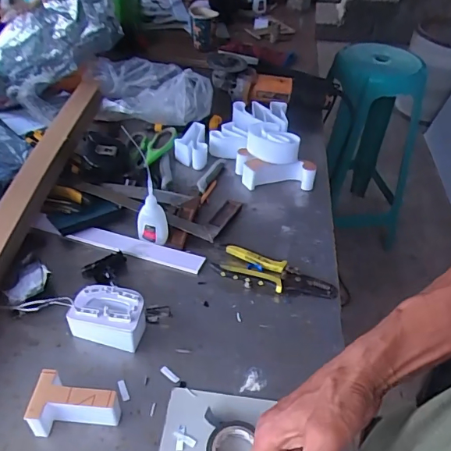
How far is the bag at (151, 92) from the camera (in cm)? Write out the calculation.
Opposite edges: (94, 79), (213, 89)
True span across the view ≈ 23.8 cm
Apparent span = √((213 − 94)² + (89 − 79)²) = 119 px
Focal length ≈ 450 px
Depth = focal length × true span / apparent span = 450 × 23.8 / 119 = 90.0 cm
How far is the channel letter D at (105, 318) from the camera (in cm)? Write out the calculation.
Opposite edges: (71, 305), (145, 326)
True span across the view ≈ 9.5 cm
Apparent span = √((145 − 71)² + (326 − 305)²) = 77 px
Depth = focal length × true span / apparent span = 450 × 9.5 / 77 = 55.5 cm
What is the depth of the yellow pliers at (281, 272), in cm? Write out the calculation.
Opposite edges: (219, 263), (333, 298)
True span across the view ≈ 16.6 cm
Apparent span = √((333 − 219)² + (298 − 263)²) = 119 px
Depth = focal length × true span / apparent span = 450 × 16.6 / 119 = 62.8 cm
